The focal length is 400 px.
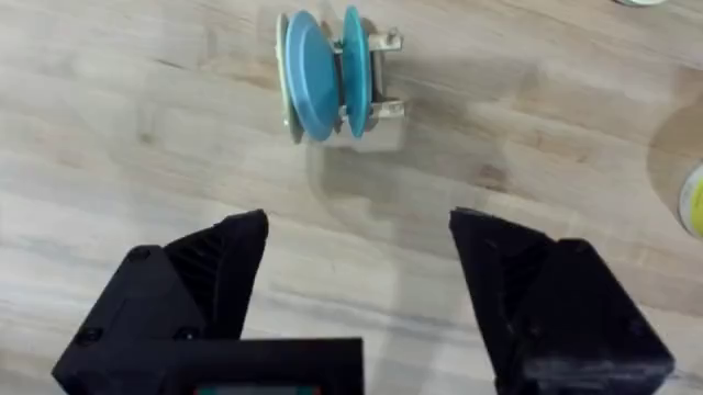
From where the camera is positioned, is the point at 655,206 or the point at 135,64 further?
the point at 655,206

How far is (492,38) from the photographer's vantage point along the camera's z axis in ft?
1.377

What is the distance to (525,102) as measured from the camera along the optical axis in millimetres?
434

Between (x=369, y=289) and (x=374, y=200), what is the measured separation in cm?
10.9

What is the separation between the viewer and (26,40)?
0.413m

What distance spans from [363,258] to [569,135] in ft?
0.880

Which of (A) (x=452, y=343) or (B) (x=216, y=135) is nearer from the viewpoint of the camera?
(B) (x=216, y=135)

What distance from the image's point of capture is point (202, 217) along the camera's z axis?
0.456 m

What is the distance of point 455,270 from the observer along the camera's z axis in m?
0.474

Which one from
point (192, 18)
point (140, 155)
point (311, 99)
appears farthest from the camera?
point (140, 155)

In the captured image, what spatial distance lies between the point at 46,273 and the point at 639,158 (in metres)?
0.691

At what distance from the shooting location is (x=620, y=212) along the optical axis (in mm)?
462

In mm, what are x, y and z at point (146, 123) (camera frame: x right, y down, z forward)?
(-226, -74, 433)

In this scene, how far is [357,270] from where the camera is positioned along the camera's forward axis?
47.2cm

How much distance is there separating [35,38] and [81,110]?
0.081 meters

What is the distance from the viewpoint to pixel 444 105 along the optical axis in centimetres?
43.4

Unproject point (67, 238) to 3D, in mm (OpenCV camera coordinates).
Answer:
(-330, 54, 459)

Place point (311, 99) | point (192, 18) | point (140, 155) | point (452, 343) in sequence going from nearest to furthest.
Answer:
point (311, 99) < point (192, 18) < point (140, 155) < point (452, 343)

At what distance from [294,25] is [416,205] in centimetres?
23.5

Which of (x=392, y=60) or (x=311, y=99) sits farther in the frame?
(x=392, y=60)

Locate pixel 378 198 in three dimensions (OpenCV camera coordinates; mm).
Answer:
(25, 7, 455)

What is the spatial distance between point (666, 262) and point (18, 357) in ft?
2.587

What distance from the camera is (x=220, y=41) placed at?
416 mm
